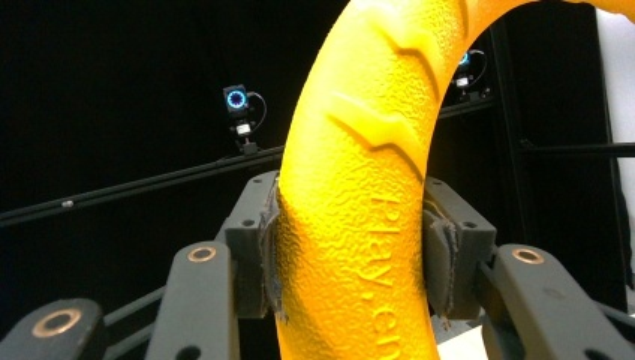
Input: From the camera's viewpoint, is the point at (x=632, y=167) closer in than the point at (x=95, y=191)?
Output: no
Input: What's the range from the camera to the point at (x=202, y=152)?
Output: about 106.0cm
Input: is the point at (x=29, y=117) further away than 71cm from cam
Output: yes
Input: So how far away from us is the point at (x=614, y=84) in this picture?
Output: about 110.2cm
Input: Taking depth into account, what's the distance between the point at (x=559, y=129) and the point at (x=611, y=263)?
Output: about 49.0cm
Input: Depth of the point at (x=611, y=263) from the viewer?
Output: about 111.3cm
